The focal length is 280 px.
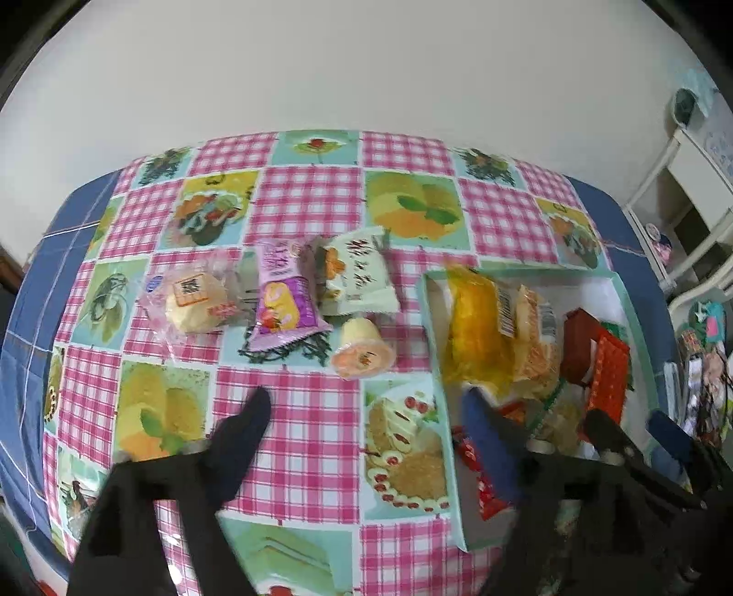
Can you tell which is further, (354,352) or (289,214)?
(289,214)

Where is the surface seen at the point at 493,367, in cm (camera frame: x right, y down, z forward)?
(9.5, 3.9, 19.2)

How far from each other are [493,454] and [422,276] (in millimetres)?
170

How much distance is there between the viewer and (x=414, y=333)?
24.4 cm

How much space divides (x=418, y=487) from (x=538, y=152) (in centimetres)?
52.0

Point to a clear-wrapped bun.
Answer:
(196, 305)

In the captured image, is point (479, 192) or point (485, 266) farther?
point (479, 192)

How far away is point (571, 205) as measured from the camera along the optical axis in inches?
13.58

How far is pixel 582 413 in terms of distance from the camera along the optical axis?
0.190 meters

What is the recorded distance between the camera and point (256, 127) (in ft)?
1.094

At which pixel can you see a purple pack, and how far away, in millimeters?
(284, 298), 211 millimeters

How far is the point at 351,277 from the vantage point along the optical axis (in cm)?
24.2

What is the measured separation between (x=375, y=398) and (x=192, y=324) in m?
0.162

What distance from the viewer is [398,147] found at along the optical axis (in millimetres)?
342

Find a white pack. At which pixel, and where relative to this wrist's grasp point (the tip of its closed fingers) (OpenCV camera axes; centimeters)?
(358, 272), offset (-0.6, -7.2, 11.4)

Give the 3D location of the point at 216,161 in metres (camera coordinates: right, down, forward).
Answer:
(-0.211, -0.218, 0.315)

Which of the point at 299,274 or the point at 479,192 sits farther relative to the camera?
the point at 479,192

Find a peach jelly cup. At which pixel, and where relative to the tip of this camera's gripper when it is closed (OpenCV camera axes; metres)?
[361,350], offset (-0.002, -0.009, 0.069)

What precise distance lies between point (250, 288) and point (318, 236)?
0.267 ft

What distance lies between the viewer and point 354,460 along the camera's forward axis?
0.197 m

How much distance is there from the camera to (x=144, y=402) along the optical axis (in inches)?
7.75
